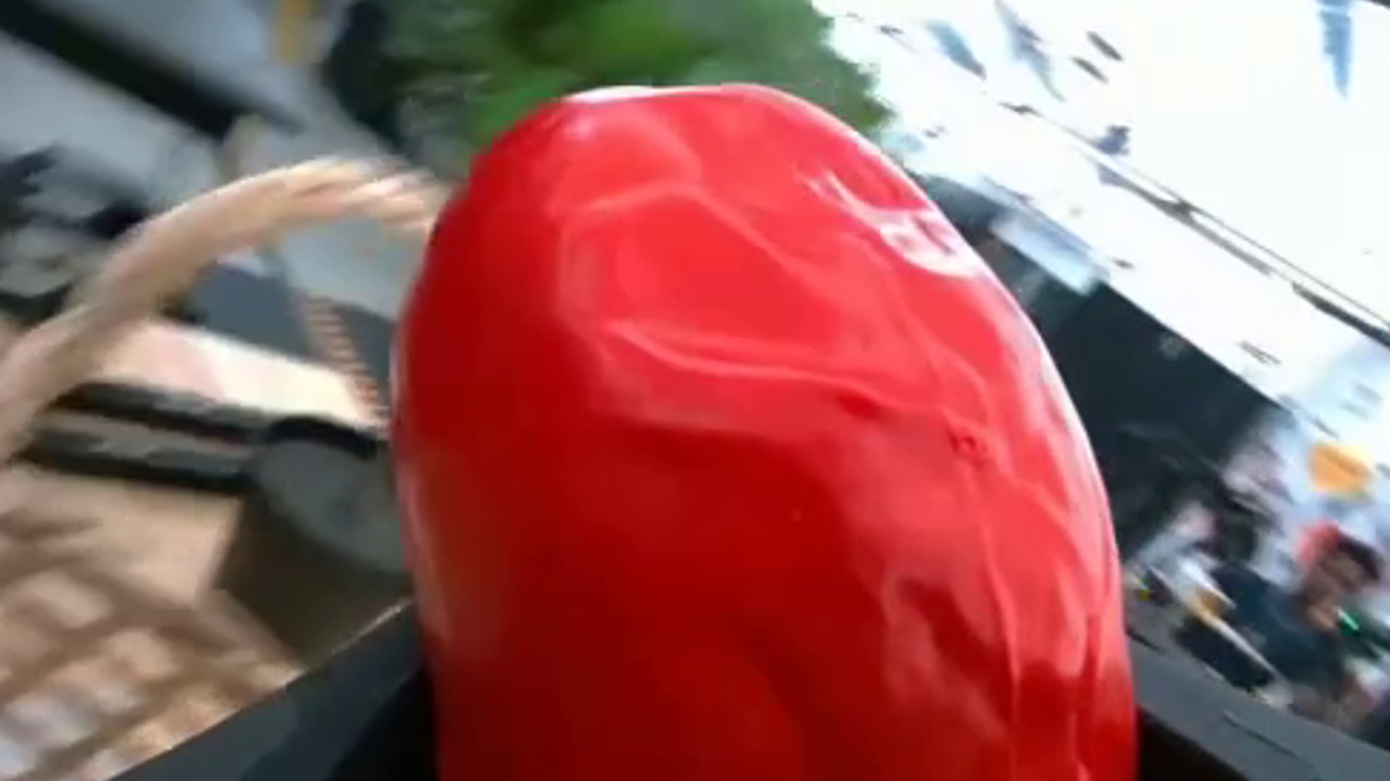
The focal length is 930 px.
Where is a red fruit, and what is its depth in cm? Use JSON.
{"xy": [756, 516], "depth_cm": 6.2}
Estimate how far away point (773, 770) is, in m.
0.06
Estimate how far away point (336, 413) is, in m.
0.73
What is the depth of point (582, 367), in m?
0.07
